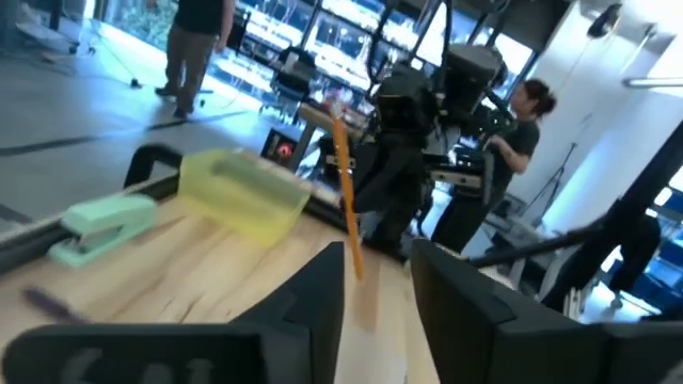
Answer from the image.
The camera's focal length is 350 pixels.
Query: Does the mint-green stapler @ (108, 220) appear on the left or right relative to the tool tip?
(a) left (b) right
Result: a
Query: Estimate how much forward motion is left before the fingertips come level with the mint-green stapler @ (108, 220).
(a) 22.6 cm (b) 11.9 cm
Result: a
